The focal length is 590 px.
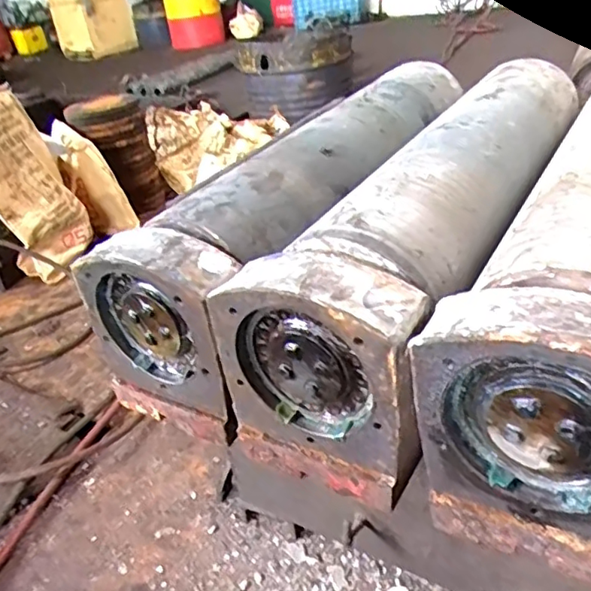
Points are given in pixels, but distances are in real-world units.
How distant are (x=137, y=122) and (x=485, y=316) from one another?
91.10 inches

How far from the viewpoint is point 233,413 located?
0.533 metres

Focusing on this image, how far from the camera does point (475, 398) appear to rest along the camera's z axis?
0.396 meters

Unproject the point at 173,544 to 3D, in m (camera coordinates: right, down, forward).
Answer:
(-0.195, 0.396, 0.938)

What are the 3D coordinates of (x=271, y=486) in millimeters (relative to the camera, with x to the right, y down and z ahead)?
(-35, 284, 875)

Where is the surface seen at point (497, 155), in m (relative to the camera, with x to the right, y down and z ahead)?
(0.215, -0.150, 0.627)

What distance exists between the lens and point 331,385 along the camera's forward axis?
0.443 m

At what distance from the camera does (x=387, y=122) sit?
791mm

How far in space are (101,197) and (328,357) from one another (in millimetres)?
1905

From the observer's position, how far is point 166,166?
8.134 ft

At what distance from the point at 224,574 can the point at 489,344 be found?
695 mm

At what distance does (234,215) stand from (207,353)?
0.456 ft

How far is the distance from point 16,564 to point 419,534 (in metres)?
0.627

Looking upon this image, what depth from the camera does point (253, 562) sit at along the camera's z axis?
0.894 meters

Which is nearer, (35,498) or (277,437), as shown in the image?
(277,437)

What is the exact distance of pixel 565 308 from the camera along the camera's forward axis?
0.352 m

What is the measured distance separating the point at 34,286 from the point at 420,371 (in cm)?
153.1

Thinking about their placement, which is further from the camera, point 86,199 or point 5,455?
point 86,199

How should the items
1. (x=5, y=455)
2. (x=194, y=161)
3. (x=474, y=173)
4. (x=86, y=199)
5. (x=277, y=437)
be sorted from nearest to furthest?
(x=277, y=437) → (x=474, y=173) → (x=5, y=455) → (x=86, y=199) → (x=194, y=161)

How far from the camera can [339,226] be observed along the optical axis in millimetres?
481

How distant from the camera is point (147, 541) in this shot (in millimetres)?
943

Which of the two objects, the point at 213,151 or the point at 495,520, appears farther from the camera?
the point at 213,151

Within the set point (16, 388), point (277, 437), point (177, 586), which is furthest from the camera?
point (16, 388)
